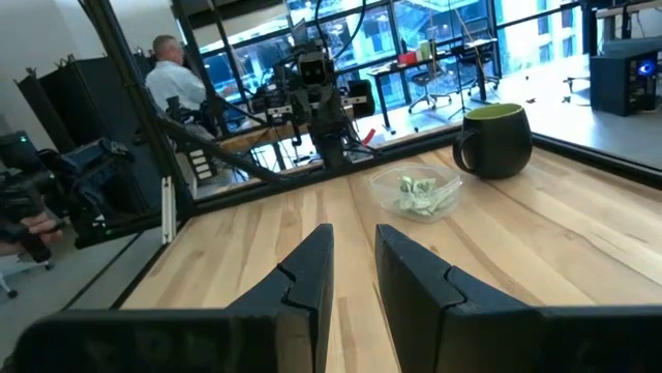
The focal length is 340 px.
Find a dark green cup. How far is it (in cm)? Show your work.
Location: (497, 139)
Edge pixels: (453, 144), (532, 139)
Apparent span = sqrt((532 - 453)^2 + (144 - 139)^2) = 79 px
True span: about 11.9 cm
Distance = focal length * true span / apparent span = 340 * 11.9 / 79 = 51.2 cm
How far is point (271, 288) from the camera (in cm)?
6.5
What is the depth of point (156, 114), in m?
0.706
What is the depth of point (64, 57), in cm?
339.0
